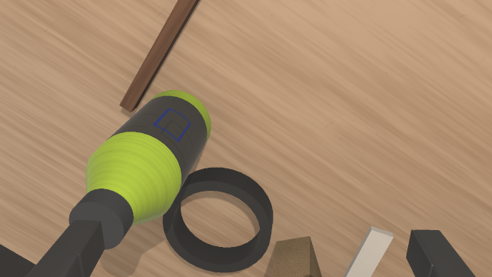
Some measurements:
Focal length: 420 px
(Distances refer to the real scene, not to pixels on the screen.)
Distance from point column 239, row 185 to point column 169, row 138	0.093m
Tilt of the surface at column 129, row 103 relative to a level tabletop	1°
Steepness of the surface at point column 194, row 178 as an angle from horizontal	90°
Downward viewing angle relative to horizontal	65°
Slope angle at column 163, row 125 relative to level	90°
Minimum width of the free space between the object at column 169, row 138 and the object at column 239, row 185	0.017m
